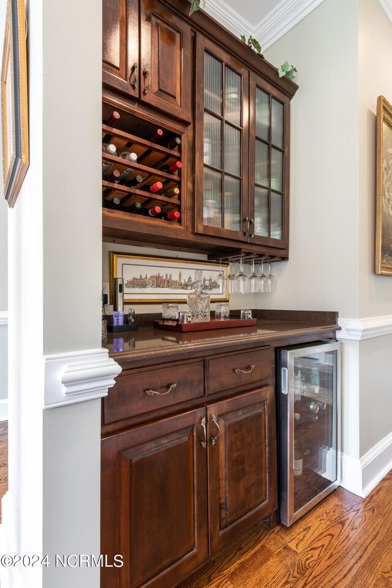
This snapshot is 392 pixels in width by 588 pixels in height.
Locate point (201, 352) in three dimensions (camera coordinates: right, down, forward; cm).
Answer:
(2, 22, 117)

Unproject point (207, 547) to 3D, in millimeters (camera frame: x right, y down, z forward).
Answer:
(43, 953, 1168)

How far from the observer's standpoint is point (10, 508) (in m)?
1.17

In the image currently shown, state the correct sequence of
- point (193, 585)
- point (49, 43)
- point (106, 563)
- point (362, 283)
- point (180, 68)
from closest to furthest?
1. point (49, 43)
2. point (106, 563)
3. point (193, 585)
4. point (180, 68)
5. point (362, 283)

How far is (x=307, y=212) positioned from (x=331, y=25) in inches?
44.4

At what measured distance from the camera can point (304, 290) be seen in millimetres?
2094

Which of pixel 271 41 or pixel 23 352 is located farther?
pixel 271 41

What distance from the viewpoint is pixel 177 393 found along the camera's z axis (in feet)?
3.59

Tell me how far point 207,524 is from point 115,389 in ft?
2.26

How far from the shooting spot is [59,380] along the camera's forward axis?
2.38 ft

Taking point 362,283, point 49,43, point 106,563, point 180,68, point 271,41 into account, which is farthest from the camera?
point 271,41

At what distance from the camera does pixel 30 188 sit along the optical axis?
80 centimetres

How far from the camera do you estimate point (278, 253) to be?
209cm

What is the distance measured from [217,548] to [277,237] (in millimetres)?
1675

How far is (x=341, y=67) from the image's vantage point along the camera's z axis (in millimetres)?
1872

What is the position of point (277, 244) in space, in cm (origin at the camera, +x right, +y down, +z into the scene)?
(54, -33, 206)

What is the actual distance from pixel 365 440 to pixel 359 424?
145mm

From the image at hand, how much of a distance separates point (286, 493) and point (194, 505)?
1.87 feet

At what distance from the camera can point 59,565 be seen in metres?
0.75

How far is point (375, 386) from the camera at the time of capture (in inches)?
78.3

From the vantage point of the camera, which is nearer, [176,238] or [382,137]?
[176,238]

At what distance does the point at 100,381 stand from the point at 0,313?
235 cm

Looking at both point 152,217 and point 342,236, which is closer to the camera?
point 152,217
